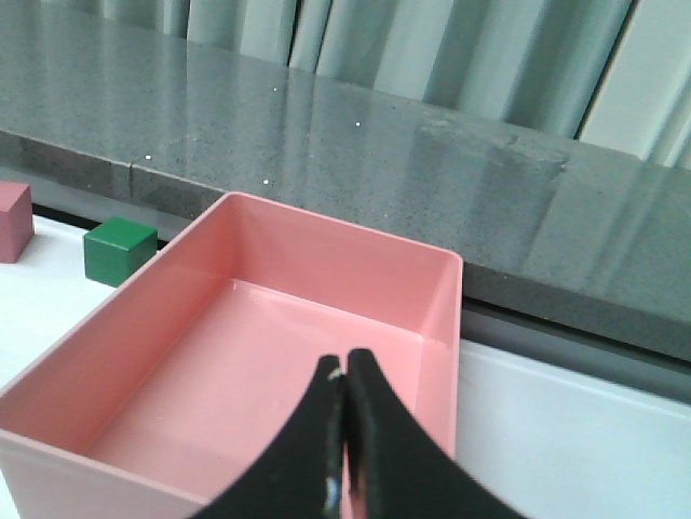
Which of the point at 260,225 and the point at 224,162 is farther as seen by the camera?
the point at 224,162

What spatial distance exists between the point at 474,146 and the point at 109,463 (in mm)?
707

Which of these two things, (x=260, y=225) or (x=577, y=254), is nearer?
(x=260, y=225)

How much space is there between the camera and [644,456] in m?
0.471

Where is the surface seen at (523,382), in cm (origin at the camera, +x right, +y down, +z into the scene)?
(17.8, 13.2, 52.5)

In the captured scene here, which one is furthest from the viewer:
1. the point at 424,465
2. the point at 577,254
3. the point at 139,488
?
the point at 577,254

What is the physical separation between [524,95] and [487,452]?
2.576 feet

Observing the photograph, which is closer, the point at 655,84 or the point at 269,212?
the point at 269,212

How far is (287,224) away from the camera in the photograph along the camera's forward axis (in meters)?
0.520

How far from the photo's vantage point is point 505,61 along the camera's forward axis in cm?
100.9

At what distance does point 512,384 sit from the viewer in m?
0.519

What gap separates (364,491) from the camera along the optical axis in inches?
2.84

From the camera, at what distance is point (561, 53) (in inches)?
39.23

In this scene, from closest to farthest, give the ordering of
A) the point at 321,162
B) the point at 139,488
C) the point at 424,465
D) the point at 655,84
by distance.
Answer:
the point at 424,465 → the point at 139,488 → the point at 321,162 → the point at 655,84

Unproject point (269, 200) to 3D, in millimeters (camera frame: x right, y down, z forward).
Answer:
(-71, -46, 521)

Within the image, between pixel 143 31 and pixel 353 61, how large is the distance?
1.373 ft

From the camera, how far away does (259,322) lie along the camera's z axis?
512 millimetres

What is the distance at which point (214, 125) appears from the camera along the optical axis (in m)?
0.691

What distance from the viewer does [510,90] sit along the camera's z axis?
101.3 cm

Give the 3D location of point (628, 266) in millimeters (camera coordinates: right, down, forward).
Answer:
(313, 21, 584)

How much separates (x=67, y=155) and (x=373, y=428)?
22.08 inches

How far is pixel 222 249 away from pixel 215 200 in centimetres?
5.4

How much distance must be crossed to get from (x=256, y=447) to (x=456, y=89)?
2.913 ft
